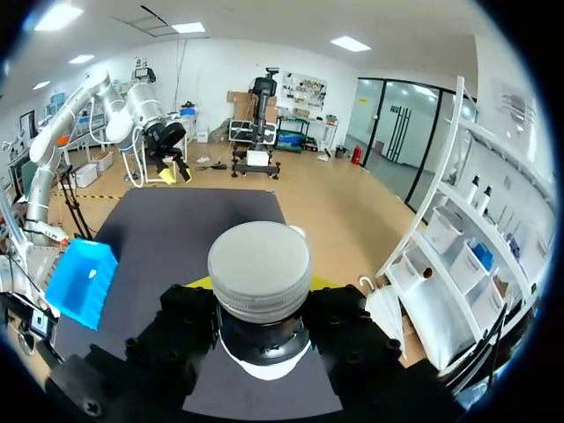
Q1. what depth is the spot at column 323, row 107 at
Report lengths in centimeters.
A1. 401.6 cm

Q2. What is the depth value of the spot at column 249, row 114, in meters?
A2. 3.442 m

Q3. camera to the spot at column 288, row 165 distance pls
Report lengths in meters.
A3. 3.225 m

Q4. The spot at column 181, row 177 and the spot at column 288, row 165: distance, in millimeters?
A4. 1809 mm

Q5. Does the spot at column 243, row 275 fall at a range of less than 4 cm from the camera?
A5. No

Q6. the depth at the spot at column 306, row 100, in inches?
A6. 152.2 in

